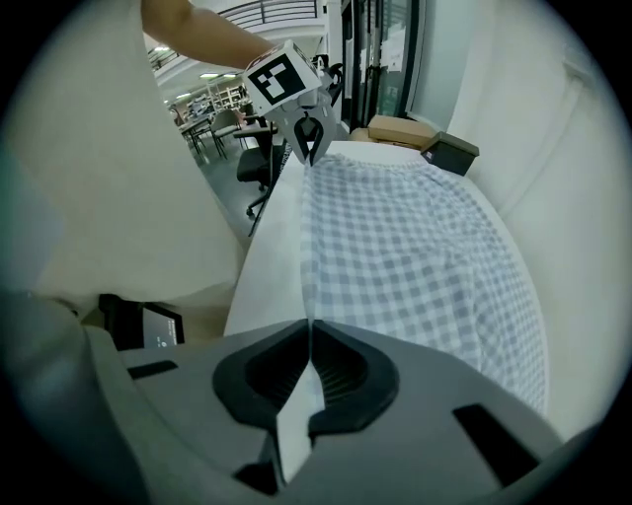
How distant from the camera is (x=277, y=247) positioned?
207 millimetres

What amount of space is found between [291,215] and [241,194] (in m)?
1.600

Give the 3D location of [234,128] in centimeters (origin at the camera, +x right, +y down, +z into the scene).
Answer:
(-135.0, -205.5, 197.2)

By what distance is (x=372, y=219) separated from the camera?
0.218 meters

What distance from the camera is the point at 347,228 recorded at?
0.210 m

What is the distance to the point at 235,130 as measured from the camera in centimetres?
200.3

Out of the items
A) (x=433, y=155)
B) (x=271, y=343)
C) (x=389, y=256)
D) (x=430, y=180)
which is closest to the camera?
(x=271, y=343)

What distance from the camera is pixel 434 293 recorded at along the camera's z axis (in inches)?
6.03

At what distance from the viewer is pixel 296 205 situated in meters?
0.255

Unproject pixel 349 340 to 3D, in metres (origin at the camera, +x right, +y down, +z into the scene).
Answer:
(0.020, 0.053, 0.076)

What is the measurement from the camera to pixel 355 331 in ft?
0.288

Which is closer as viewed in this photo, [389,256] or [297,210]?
[389,256]

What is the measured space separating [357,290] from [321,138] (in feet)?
0.797

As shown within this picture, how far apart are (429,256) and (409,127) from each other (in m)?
0.612

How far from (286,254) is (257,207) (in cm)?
134.5

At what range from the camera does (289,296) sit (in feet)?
0.551

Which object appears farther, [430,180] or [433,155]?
[433,155]
